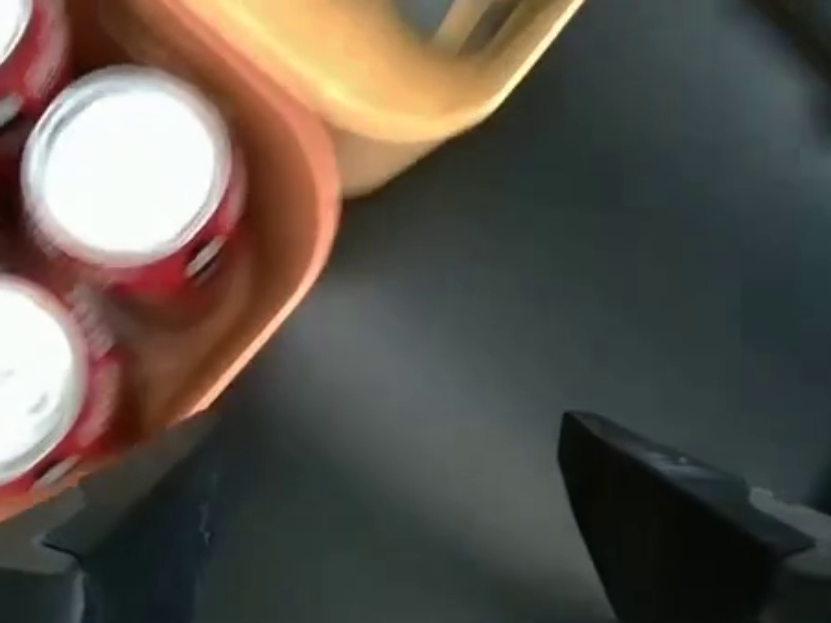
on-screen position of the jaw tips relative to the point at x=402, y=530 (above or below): above
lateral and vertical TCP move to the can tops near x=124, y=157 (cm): 7.1 left / 4.4 up
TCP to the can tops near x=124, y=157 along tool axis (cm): 8.1
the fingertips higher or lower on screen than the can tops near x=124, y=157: lower
